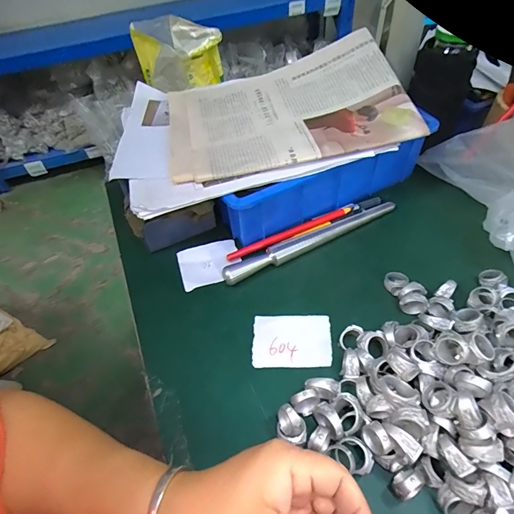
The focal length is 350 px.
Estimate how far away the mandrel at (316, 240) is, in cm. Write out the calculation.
Opposite edges: (223, 279), (389, 201)
True size ≈ 22.1 cm
Apparent size = √((389 - 223)² + (279 - 201)²) = 183 px
Depth = focal length · true size / apparent size = 350 · 22.1 / 183 = 42.3 cm
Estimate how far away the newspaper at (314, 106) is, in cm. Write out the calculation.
Opposite edges: (169, 177), (424, 121)
True size ≈ 31.5 cm
Apparent size = √((424 - 169)² + (177 - 121)²) = 261 px
Depth = focal length · true size / apparent size = 350 · 31.5 / 261 = 42.2 cm
